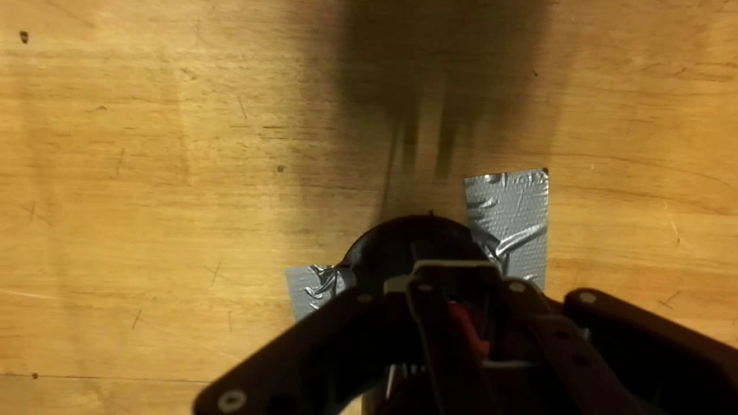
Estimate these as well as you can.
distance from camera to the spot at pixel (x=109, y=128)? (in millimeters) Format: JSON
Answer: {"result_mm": 232}
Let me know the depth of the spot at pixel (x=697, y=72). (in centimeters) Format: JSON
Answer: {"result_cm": 22.5}
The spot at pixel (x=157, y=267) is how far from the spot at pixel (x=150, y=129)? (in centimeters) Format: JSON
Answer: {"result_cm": 8.9}
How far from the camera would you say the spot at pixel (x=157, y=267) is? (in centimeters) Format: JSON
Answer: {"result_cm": 26.8}
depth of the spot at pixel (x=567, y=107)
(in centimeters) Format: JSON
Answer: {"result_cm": 23.1}
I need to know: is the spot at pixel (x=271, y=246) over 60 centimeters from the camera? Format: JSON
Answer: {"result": false}
